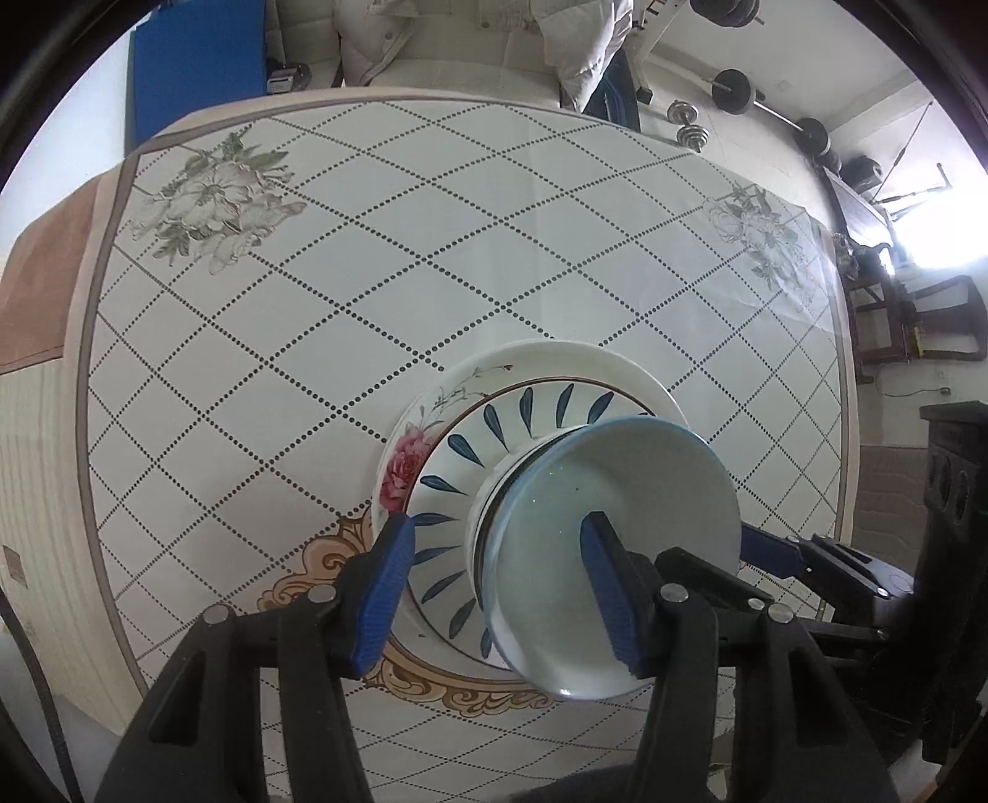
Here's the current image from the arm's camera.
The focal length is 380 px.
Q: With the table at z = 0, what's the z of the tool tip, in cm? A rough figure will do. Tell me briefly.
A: To bring its tips level with the table, the hand must descend 11 cm.
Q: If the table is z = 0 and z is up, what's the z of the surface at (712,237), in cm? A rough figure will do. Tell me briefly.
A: The surface at (712,237) is 0 cm above the table.
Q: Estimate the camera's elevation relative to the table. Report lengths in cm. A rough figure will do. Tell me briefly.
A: The camera is 24 cm above the table.
